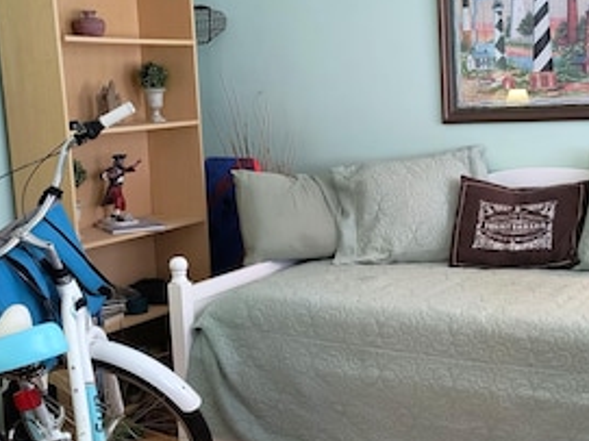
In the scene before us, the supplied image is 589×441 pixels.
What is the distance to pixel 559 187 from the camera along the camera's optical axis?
3.27m

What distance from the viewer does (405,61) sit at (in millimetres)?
3799

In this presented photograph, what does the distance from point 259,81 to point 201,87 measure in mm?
358

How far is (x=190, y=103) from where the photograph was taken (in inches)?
158

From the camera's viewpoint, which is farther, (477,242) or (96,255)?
(96,255)

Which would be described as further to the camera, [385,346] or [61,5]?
[61,5]

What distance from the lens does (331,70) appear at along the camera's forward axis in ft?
13.1

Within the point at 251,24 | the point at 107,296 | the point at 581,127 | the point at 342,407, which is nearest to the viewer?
the point at 107,296

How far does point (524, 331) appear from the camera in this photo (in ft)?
8.37

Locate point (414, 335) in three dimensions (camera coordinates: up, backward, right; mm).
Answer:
(-336, -2738, 349)

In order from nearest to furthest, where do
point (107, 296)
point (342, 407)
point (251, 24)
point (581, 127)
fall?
point (107, 296)
point (342, 407)
point (581, 127)
point (251, 24)

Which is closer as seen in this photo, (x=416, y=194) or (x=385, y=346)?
(x=385, y=346)

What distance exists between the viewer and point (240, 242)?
13.4 ft

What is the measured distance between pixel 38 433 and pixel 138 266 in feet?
7.31

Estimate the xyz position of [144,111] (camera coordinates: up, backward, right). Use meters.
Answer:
(0.45, -4.05, -0.61)

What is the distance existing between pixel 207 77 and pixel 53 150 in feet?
3.41

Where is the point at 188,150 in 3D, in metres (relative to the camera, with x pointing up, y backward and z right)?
(0.29, -4.05, -0.44)

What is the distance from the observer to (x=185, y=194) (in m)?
4.08

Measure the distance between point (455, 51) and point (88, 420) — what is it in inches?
88.2

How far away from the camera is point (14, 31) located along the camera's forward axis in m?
3.54

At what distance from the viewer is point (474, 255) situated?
10.7 ft

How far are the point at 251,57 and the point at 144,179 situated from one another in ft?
2.30

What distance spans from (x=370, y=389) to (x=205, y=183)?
60.1 inches
